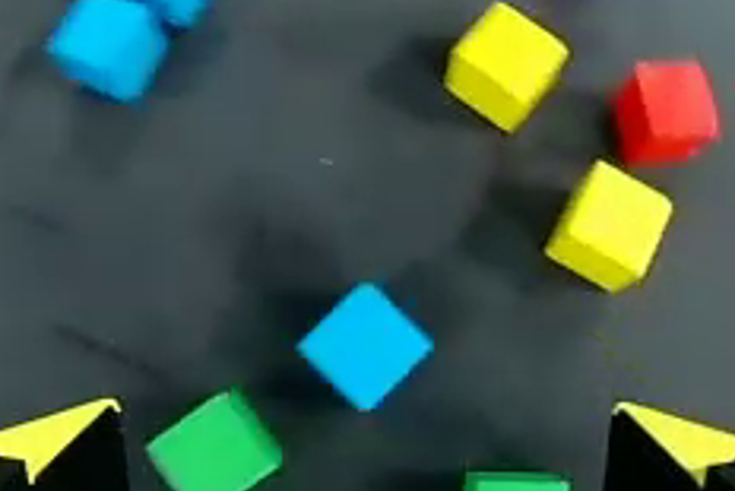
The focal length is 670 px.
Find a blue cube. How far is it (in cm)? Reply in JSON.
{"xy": [365, 340], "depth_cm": 20.1}
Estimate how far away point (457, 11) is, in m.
0.278
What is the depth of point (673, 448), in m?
0.083
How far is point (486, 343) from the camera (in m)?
0.229
